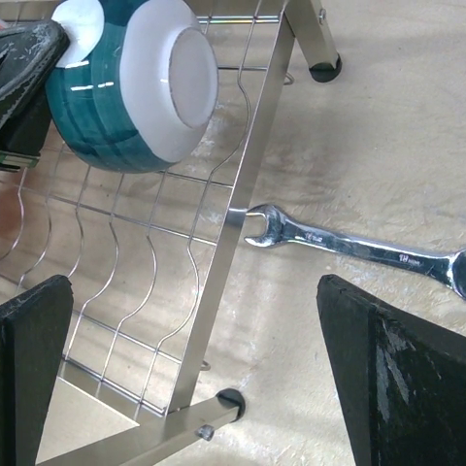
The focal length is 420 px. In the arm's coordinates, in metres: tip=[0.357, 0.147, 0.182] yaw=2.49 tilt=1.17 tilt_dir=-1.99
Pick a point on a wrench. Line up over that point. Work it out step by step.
Wrench: pixel (452, 269)
Spot straight below the gripper: (313, 307)
Error right in the picture: about 0.088 m
Error up in the picture: about 0.020 m
Picture right, in the arm's axes = (cos(yaw), sin(yaw)) = (cos(2.49), sin(2.49)) = (-0.795, 0.606)
Picture up, in the arm's axes = (-sin(yaw), cos(yaw)) = (-0.606, -0.795)
Move = error right * picture right + error up * picture up = 0.088 * (-0.795, 0.606) + 0.020 * (-0.606, -0.795) = (-0.082, 0.037) m
Goal = tip + move = (0.357, 0.147) + (-0.082, 0.037) = (0.275, 0.184) m
Distance to move = sqrt((-0.082)^2 + 0.037^2) = 0.090 m
Lined up already (within 0.02 m)? 0.090 >= 0.02, so no
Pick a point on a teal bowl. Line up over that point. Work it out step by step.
Teal bowl: pixel (132, 92)
Spot straight below the gripper: (313, 307)
Error right in the picture: about -0.047 m
Error up in the picture: about 0.100 m
Picture right, in the arm's axes = (cos(yaw), sin(yaw)) = (cos(2.49), sin(2.49)) = (-0.795, 0.606)
Picture up, in the arm's axes = (-sin(yaw), cos(yaw)) = (-0.606, -0.795)
Move = error right * picture right + error up * picture up = -0.047 * (-0.795, 0.606) + 0.100 * (-0.606, -0.795) = (-0.023, -0.108) m
Goal = tip + move = (0.357, 0.147) + (-0.023, -0.108) = (0.334, 0.039) m
Distance to move = sqrt((-0.023)^2 + (-0.108)^2) = 0.110 m
Lined up already (within 0.02 m)? 0.110 >= 0.02, so no
